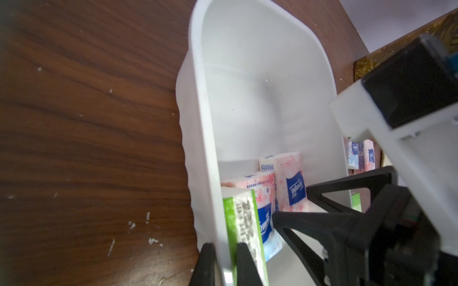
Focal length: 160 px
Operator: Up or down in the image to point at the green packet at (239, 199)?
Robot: Up.
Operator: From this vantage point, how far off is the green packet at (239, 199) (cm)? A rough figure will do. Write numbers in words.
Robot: Ten centimetres.
